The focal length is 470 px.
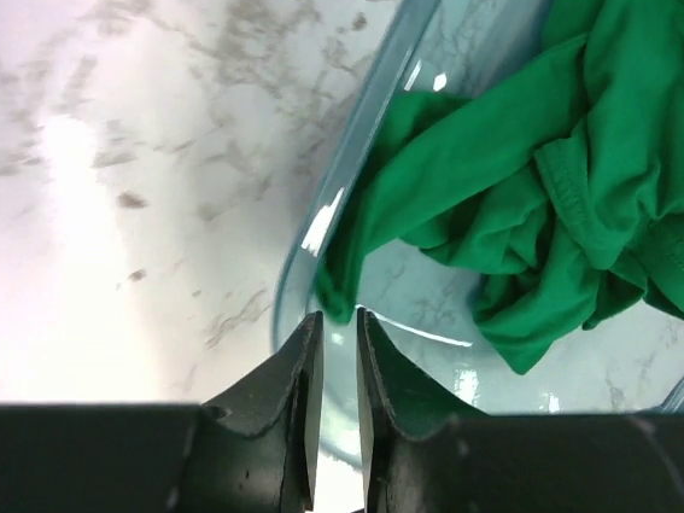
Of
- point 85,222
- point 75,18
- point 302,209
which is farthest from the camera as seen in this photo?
point 302,209

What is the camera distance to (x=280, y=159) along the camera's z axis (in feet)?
0.72

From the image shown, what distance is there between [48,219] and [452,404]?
0.608 ft

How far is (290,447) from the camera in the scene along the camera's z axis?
0.07m

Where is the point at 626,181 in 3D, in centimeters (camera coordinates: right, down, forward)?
(12.7, -3.3, 21.0)

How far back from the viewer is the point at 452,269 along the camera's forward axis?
27.0 centimetres

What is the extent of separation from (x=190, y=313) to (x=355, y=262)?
8.4 centimetres

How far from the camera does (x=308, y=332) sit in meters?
0.12

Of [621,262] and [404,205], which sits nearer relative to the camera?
[404,205]

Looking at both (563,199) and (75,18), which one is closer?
(75,18)

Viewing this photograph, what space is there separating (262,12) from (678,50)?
0.18m

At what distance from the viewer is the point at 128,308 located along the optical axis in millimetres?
215

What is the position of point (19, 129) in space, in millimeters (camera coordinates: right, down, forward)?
(-124, -49, 182)

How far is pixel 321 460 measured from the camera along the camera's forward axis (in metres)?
0.28

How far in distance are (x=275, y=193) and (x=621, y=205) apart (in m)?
0.16

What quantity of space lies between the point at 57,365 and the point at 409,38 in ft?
0.73

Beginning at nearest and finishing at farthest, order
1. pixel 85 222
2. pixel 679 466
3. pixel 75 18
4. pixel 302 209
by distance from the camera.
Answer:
pixel 679 466
pixel 75 18
pixel 85 222
pixel 302 209

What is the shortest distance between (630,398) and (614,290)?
17.4cm

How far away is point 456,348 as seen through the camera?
0.29 m

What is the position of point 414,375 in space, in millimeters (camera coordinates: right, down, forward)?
(14, 24, 94)

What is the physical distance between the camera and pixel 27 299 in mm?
200

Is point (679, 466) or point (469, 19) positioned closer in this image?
point (679, 466)

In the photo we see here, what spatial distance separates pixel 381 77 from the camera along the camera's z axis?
0.733 feet
